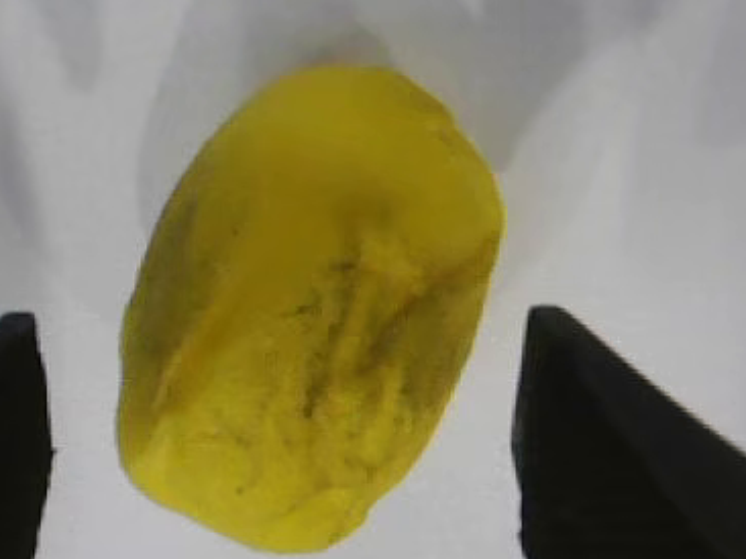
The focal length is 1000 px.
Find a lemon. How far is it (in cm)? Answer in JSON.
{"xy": [308, 309], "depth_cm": 12.5}
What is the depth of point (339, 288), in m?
0.125
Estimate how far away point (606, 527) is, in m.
0.091
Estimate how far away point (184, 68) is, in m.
0.173
